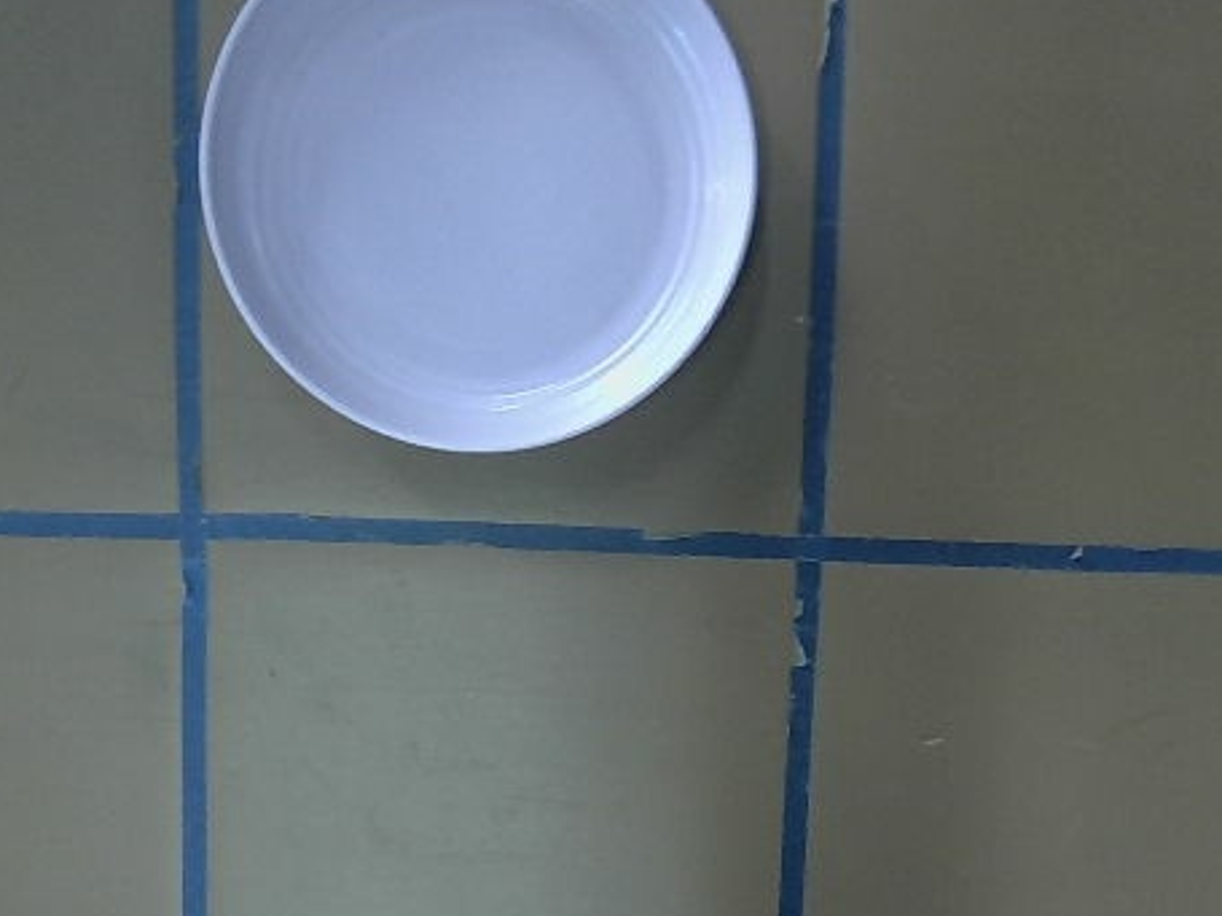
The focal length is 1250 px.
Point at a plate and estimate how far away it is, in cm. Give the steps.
Location: (476, 197)
Opposite edges: (208, 220), (750, 220)
Span in the image = 750 − 208 = 542 px
Real span ≈ 19.7 cm
Distance from the camera = focal length × real span / span in the image = 1250 × 19.7 / 542 = 45.4 cm
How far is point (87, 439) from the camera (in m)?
0.492
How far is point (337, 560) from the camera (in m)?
0.493
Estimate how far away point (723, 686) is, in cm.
49.2
